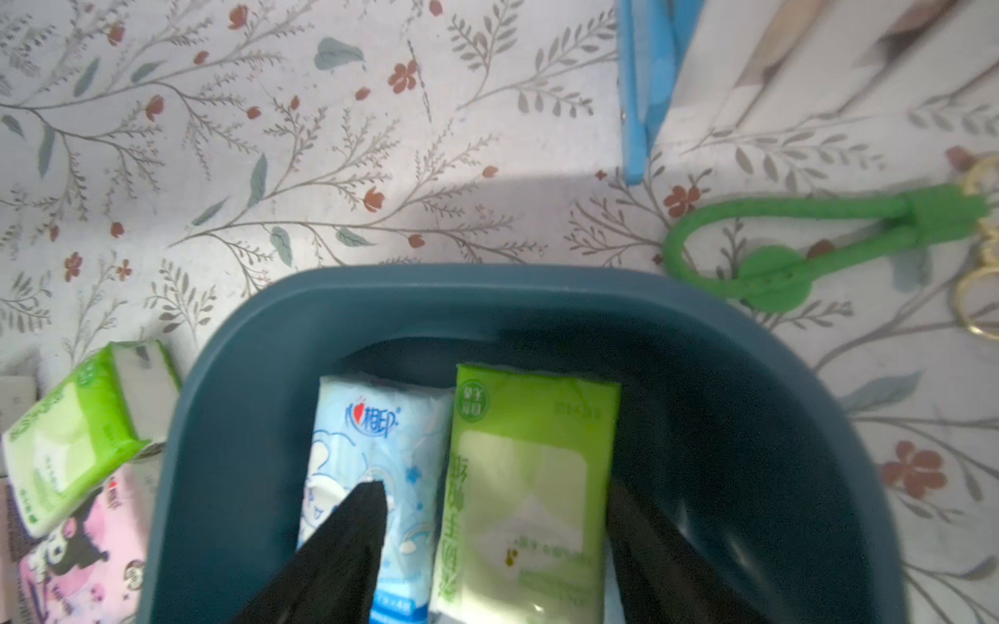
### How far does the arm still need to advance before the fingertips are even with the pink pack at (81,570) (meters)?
0.020

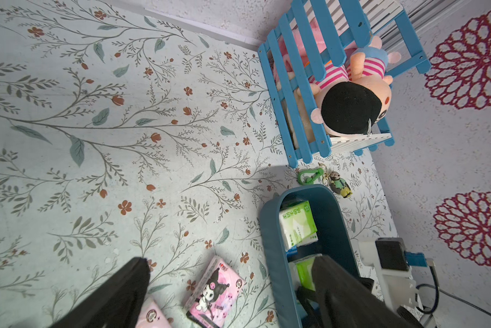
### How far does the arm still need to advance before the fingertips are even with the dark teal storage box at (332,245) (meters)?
0.200

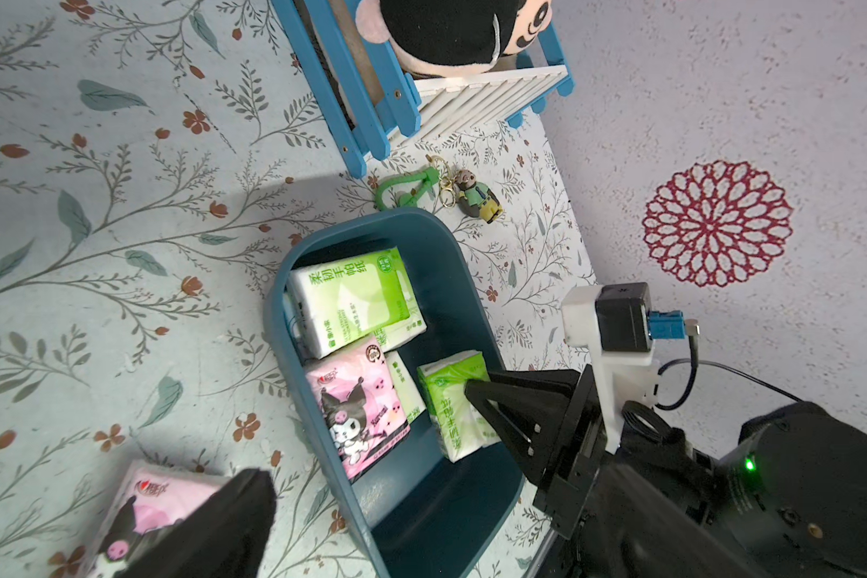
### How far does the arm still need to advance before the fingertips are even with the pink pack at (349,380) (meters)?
0.122

